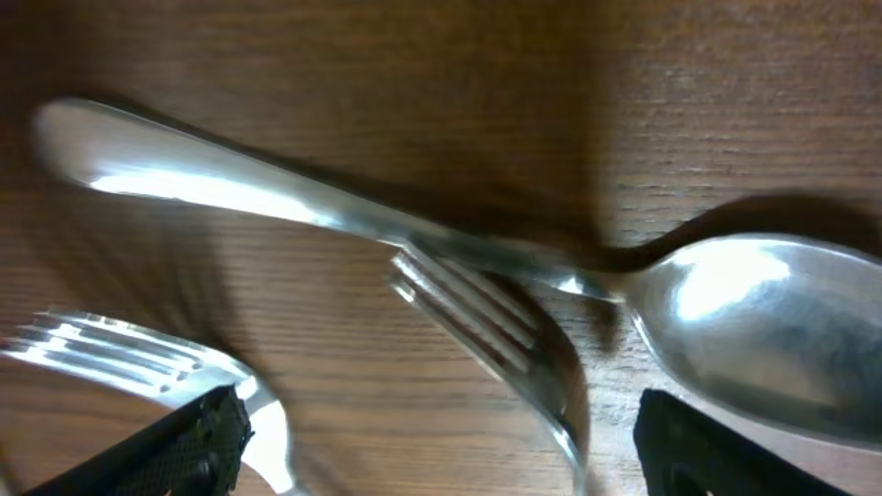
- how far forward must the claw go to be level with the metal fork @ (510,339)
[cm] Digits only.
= 1.3
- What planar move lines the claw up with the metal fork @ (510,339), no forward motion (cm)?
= right: 1.7; up: 0.9
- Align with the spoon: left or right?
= right
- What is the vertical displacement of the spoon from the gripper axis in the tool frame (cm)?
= up: 1.9
